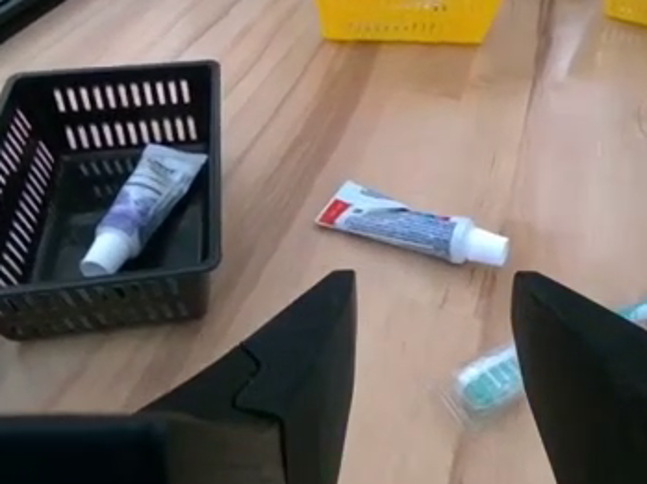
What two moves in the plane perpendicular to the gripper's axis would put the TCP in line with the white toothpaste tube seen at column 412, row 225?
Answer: 0.4 cm to the right, then 6.4 cm down.
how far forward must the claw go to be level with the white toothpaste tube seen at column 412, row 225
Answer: Approximately 19.2 cm.
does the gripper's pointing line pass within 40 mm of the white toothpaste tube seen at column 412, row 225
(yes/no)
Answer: No.
